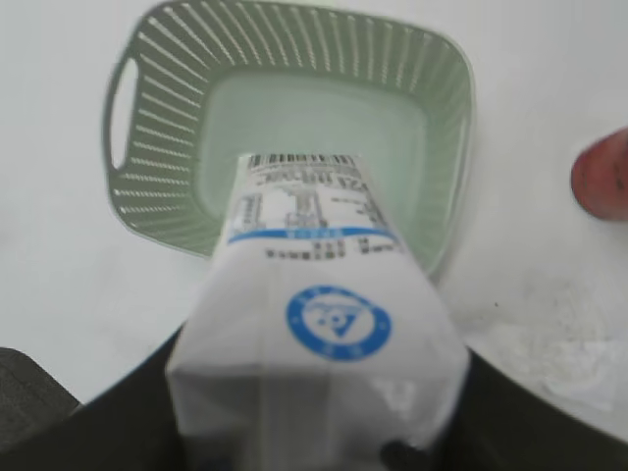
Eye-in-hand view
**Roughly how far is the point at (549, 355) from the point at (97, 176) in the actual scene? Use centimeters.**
36.1

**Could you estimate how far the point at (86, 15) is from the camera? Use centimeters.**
40.2

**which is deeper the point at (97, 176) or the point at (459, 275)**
point at (97, 176)

